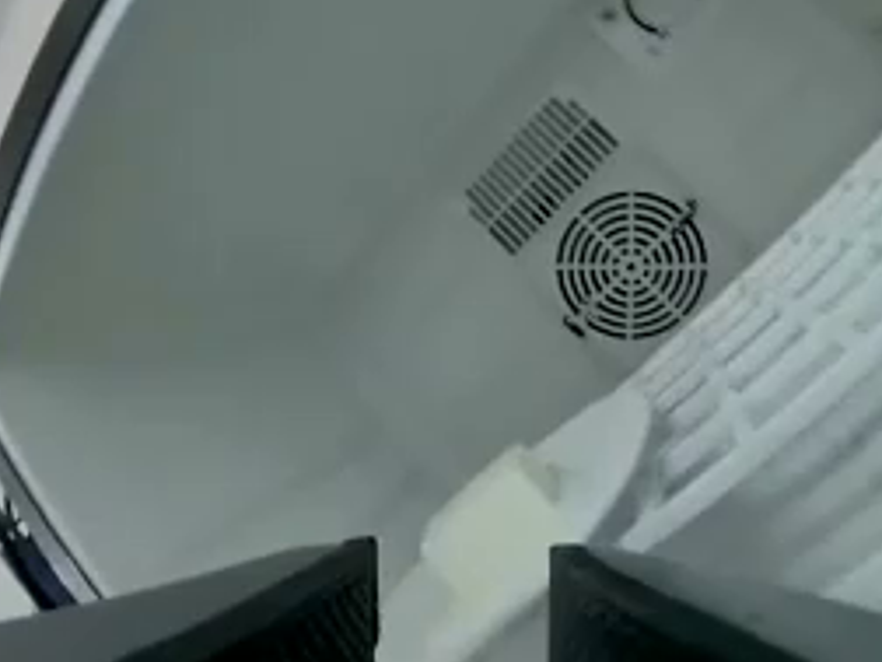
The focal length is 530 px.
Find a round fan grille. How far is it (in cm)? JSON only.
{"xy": [624, 257], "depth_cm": 29.4}
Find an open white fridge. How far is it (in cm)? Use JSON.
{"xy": [379, 82], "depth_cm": 23.9}
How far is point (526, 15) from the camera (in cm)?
27.2
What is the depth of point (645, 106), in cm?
28.3
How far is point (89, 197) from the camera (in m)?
0.166
